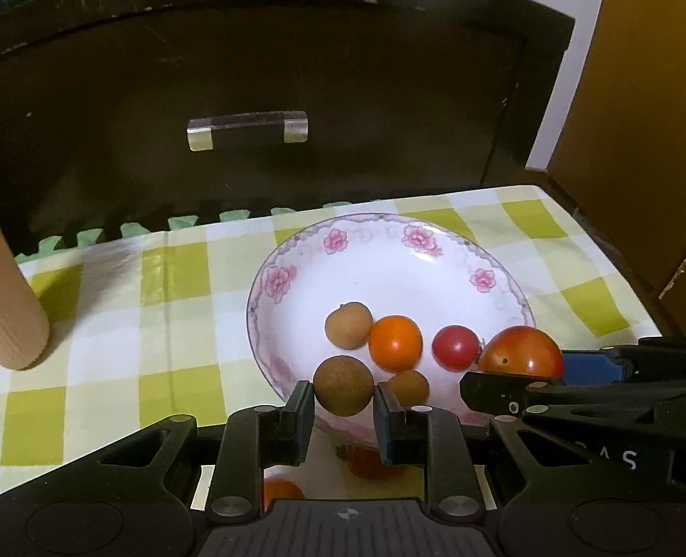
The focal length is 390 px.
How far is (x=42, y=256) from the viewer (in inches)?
10.83

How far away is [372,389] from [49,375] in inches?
8.83

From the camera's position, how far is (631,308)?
29.1 cm

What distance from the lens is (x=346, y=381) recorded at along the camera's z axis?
14.5cm

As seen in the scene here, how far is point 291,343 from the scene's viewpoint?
235mm

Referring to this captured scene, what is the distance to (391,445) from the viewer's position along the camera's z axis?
101mm

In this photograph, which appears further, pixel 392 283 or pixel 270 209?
pixel 270 209

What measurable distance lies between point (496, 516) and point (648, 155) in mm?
826

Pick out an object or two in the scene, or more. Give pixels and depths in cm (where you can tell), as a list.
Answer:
- orange tomato (395, 350): 21.6 cm
- plate (297, 259): 27.0 cm
- small red tomato (456, 347): 22.5 cm
- clear bar handle (248, 130)
- cloth (168, 326): 24.8 cm
- small brown fruit (344, 385): 14.4 cm

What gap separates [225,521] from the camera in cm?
5.4

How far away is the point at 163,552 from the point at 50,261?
33.0 centimetres

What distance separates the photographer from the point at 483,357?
6.90 inches

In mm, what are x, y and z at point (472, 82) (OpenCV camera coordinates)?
(110, -170, 290)

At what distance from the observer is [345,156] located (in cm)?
32.1

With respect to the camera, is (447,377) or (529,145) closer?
(447,377)

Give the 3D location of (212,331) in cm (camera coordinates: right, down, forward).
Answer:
(-8.8, 3.5, 25.0)

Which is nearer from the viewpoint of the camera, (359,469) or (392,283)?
(359,469)

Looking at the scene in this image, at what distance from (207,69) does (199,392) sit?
0.223 meters
